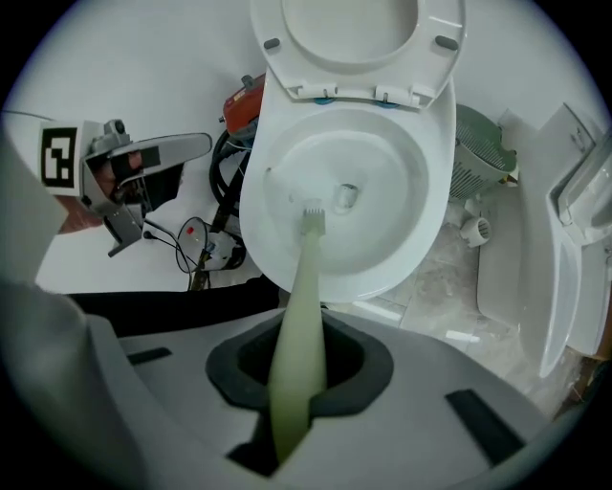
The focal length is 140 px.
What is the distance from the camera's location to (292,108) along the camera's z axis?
0.285 meters

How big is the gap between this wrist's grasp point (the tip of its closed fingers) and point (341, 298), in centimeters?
10.2

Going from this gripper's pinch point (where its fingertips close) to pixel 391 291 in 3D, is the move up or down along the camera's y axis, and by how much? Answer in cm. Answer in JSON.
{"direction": "down", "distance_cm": 15.0}

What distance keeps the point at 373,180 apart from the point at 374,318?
0.515m

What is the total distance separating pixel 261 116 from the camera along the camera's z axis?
0.904 ft

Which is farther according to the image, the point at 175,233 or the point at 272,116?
the point at 175,233

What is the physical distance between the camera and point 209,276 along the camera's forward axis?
2.506ft

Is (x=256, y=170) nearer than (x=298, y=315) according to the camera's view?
No

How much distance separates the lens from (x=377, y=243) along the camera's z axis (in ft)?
0.867

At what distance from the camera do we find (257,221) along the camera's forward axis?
26.4cm

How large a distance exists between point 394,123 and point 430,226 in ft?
0.716

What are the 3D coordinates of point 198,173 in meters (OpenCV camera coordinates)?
(-0.518, -0.326, 0.567)

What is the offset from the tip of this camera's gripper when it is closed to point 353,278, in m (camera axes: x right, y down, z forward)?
(0.073, -0.001, 0.083)

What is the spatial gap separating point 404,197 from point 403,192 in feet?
0.041

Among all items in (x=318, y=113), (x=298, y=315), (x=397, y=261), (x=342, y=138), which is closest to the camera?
(x=298, y=315)

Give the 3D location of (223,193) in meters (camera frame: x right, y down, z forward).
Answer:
(-0.436, -0.251, 0.687)

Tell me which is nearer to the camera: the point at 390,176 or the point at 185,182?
the point at 390,176

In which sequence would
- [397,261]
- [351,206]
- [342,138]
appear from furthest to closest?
[351,206] → [342,138] → [397,261]

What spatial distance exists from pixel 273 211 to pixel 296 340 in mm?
287

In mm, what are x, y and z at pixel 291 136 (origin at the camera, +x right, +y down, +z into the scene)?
(-35, -253, 304)

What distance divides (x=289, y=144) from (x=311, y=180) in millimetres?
115

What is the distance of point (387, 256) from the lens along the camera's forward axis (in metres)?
0.187

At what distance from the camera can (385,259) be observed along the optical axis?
183 millimetres

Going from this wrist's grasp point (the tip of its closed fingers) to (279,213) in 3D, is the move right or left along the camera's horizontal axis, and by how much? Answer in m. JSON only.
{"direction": "left", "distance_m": 0.053}

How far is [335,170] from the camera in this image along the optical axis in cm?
41.4

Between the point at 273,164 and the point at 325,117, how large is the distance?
16.8 centimetres

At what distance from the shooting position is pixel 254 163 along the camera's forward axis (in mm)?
284
